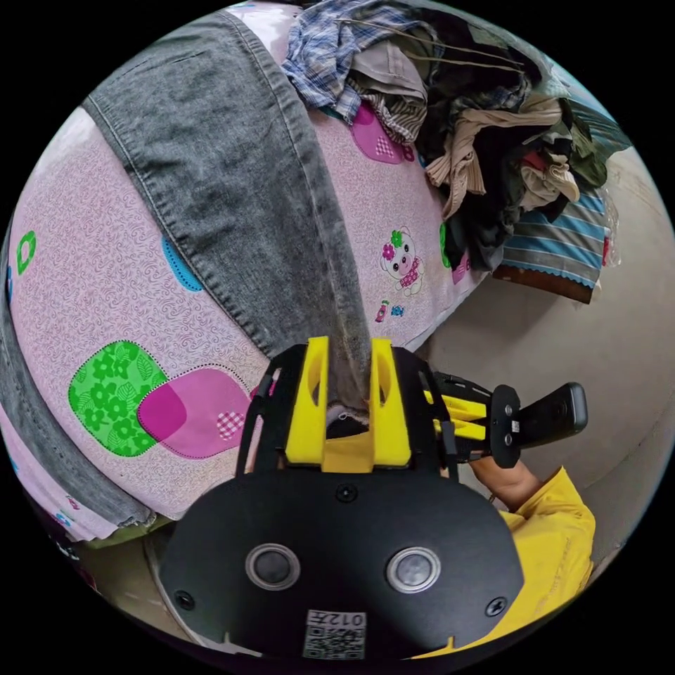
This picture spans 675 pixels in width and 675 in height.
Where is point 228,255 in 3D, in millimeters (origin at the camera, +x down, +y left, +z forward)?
(-80, 101, 152)

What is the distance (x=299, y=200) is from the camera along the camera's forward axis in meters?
0.173

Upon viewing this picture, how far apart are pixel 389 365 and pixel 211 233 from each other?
178 millimetres

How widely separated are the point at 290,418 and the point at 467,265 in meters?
0.695

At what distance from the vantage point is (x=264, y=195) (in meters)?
0.150

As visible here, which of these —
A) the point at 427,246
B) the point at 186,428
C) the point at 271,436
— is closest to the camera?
the point at 271,436

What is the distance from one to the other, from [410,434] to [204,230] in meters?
0.205

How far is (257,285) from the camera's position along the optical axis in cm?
18.0

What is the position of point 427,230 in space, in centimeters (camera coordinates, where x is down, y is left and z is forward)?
(-23.1, -17.9, 34.1)

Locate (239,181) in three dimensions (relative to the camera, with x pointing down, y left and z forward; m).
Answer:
(-0.149, 0.092, 0.129)

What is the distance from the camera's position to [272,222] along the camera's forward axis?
0.547 ft

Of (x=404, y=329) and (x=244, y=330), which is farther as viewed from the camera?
(x=404, y=329)

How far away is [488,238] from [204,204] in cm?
65.7

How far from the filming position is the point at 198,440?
17.5cm

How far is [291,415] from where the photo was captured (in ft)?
0.245

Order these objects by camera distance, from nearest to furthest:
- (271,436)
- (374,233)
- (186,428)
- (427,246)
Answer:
(271,436)
(186,428)
(374,233)
(427,246)

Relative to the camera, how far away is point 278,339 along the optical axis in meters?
0.211

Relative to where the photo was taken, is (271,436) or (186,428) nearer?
(271,436)

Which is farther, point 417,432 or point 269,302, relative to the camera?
point 269,302

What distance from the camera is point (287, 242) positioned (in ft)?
0.603

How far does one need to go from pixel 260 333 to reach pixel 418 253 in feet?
1.050

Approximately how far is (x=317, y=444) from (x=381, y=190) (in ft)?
1.068

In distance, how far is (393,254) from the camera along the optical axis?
297 mm
